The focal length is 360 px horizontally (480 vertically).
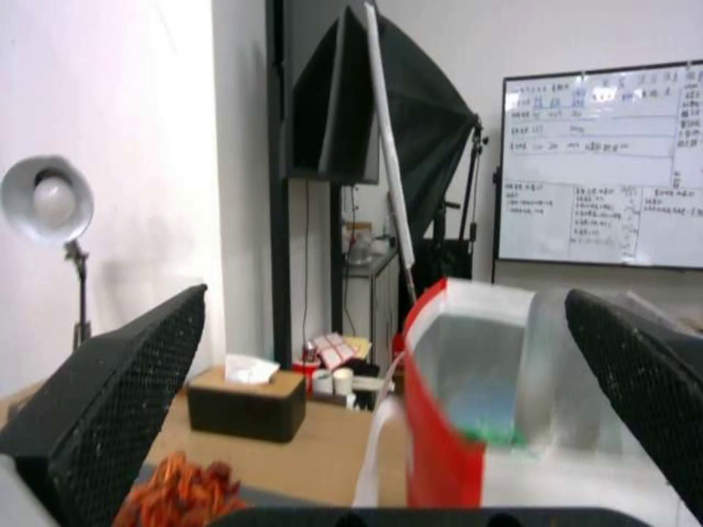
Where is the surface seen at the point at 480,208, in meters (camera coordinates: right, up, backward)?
(0.954, 0.316, -2.598)

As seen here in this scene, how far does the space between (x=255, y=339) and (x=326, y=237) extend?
534 millimetres

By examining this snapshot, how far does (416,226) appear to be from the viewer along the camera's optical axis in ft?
4.214

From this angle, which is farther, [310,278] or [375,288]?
[375,288]

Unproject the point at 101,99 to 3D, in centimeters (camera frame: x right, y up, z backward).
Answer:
(-63.3, 31.9, -89.3)

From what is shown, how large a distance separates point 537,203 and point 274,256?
1.965 metres

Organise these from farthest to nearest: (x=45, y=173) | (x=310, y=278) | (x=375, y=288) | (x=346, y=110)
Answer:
(x=375, y=288) > (x=310, y=278) > (x=346, y=110) > (x=45, y=173)

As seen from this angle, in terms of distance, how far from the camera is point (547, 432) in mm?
385

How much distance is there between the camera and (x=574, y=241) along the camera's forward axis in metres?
2.261

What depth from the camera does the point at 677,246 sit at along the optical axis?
213.1 centimetres

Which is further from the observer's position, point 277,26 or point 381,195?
point 381,195

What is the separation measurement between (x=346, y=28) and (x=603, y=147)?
1.891m

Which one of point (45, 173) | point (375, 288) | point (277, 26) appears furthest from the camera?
point (375, 288)

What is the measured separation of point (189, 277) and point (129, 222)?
7.78 inches

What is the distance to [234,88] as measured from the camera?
34.94 inches

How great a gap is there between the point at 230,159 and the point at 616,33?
2.560m

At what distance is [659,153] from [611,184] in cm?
27.2

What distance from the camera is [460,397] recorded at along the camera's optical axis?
432 mm

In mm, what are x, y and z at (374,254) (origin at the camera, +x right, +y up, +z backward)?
(143, 54, -2156)

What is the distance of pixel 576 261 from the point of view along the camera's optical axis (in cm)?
227.8

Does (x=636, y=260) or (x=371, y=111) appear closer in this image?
(x=371, y=111)

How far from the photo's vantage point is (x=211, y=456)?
2.221 ft

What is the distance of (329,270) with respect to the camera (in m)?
1.493
